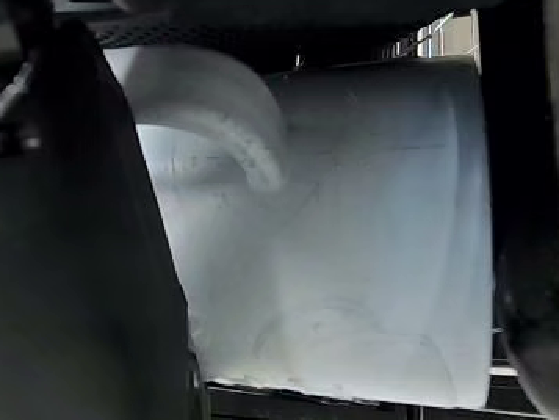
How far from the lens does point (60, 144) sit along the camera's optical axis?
0.156 ft

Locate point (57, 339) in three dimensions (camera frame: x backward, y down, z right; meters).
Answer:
(-0.055, 0.015, -0.027)

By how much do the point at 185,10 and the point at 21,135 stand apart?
0.02m

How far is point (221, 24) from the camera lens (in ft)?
0.20

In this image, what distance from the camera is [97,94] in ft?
0.17

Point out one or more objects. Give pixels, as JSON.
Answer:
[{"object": "cup", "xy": [343, 231]}]

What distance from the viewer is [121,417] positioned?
0.06m

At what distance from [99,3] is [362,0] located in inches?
1.25

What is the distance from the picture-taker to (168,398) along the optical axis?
69 mm

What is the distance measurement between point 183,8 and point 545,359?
7.2 centimetres

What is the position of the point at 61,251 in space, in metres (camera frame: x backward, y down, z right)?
(-0.051, 0.005, -0.025)

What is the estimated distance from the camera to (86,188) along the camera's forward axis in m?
0.05

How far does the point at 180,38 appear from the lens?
7.4 cm

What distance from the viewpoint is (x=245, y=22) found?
6.1 centimetres
